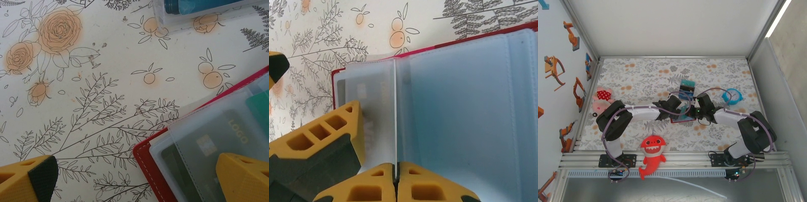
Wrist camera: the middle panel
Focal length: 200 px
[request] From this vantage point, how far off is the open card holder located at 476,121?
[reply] Its depth is about 9.8 cm.
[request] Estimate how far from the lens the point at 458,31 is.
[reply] The point at 458,31 sits about 10.8 cm away.
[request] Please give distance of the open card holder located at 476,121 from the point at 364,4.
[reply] About 11.7 cm.
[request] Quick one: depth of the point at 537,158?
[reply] It's roughly 8.6 cm from the lens.
